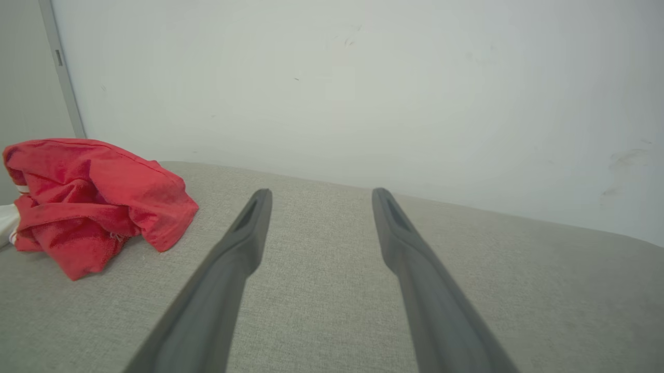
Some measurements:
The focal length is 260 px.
<question>Need depth of the surface at (457,227) from the camera. Measure in inches. Round it.</question>
<answer>16 in from the camera.</answer>
<question>What is the direct line distance between the surface at (596,237) and the grey vertical strip at (62,77) in inches? Round it.</question>
<answer>Close to 50 in.</answer>
<question>How far is the grey vertical strip at (62,77) from me, looking through this camera in inches? Round it.</question>
<answer>About 24 in from the camera.</answer>
<question>Tell me the distance between the camera and the surface at (596,237). Measure in inches. Round it.</question>
<answer>Close to 18 in.</answer>
<question>What's the camera's distance to the surface at (538,274) in inches? Round it.</question>
<answer>It's roughly 13 in from the lens.</answer>
